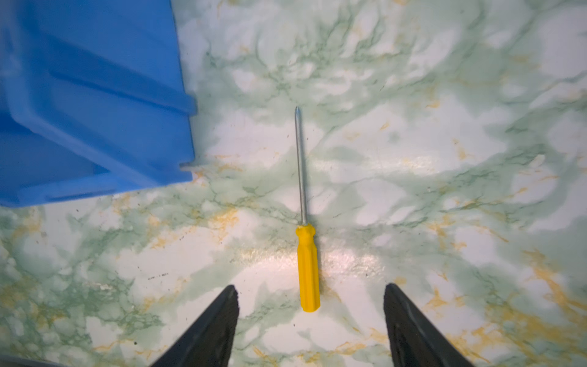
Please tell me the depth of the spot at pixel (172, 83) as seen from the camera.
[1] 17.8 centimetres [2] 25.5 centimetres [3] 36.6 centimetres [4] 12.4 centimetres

1

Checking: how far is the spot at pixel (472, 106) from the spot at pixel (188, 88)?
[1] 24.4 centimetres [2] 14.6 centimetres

1

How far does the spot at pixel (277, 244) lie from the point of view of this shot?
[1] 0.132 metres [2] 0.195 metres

2

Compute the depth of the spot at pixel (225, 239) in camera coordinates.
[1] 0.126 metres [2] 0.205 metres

2

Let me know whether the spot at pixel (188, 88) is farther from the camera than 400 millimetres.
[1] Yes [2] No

2

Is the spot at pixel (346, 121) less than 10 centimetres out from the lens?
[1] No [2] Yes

1

